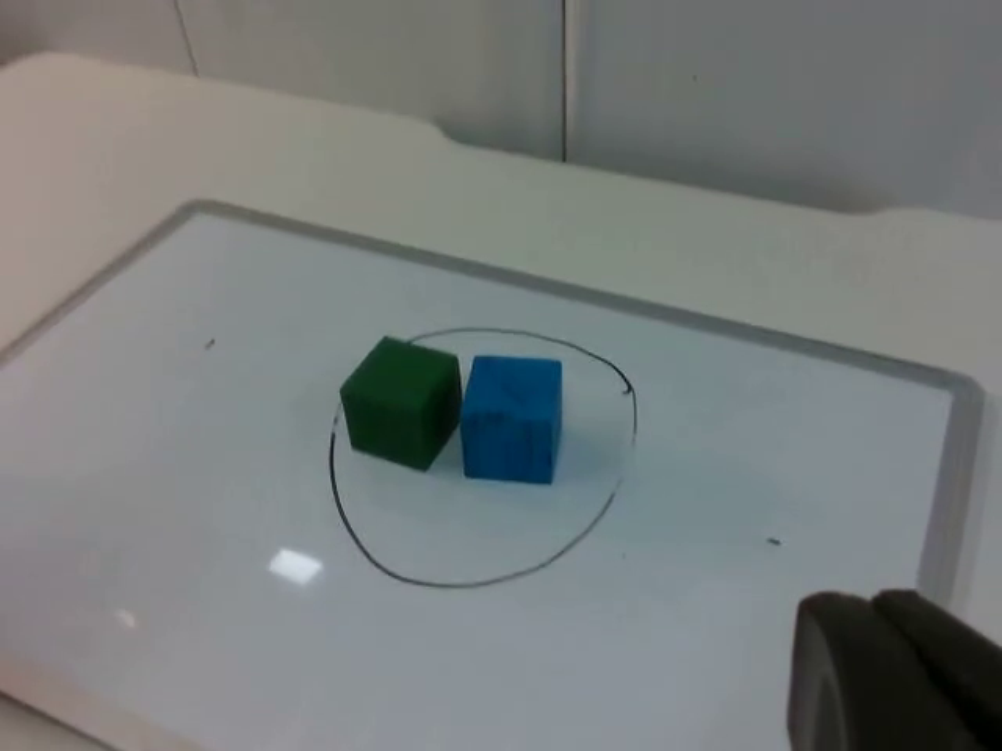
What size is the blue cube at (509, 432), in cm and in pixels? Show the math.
True size ≈ 6.6 cm
Edges: (507, 479), (514, 359)
Size in pixels = √((514 − 507)² + (479 − 359)²) = 120 px
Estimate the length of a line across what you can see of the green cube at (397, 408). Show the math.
True size ≈ 6.5 cm
Edges: (385, 457), (415, 345)
Size in pixels = √((415 − 385)² + (457 − 345)²) = 116 px
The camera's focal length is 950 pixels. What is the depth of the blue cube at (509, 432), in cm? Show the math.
Distance = focal length × true size ÷ size in pixels = 950 × 6.6 ÷ 120 = 52.2 cm
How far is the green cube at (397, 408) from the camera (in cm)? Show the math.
Distance = focal length × true size ÷ size in pixels = 950 × 6.5 ÷ 116 = 53.2 cm
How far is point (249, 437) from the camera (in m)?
0.56
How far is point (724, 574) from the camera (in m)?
0.47
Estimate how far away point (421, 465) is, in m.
0.53
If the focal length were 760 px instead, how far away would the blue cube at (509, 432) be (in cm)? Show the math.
Distance = focal length × true size ÷ size in pixels = 760 × 6.6 ÷ 120 = 41.8 cm
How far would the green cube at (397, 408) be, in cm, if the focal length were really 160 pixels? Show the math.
Distance = focal length × true size ÷ size in pixels = 160 × 6.5 ÷ 116 = 9.0 cm
